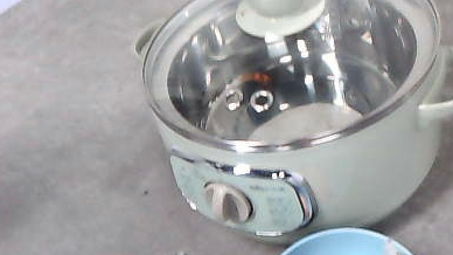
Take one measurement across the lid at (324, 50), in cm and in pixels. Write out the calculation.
True size ≈ 23.1 cm
Endpoints: (144, 66), (438, 41)
Apparent size = sqrt((438 - 144)^2 + (66 - 41)^2) = 295 px
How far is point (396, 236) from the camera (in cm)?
44.8
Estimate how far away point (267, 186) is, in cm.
36.6
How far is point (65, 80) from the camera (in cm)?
67.6
